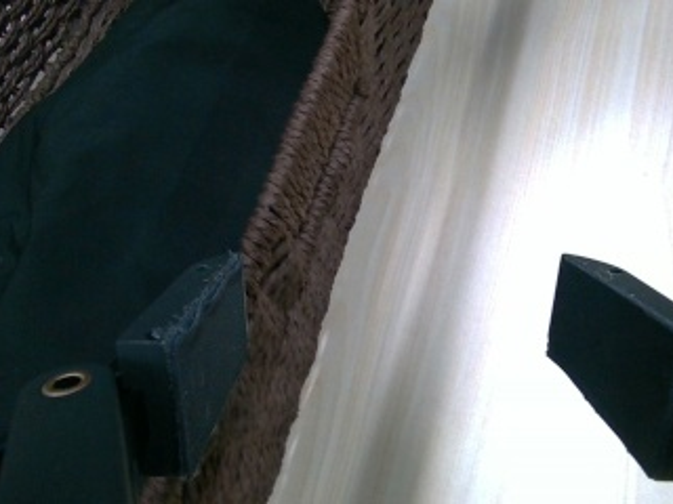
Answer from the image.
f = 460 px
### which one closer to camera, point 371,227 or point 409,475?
Point 409,475

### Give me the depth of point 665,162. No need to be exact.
10in

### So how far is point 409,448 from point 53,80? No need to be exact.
14in

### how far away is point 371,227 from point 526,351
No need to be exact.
4in

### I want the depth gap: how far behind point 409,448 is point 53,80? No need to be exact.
5in

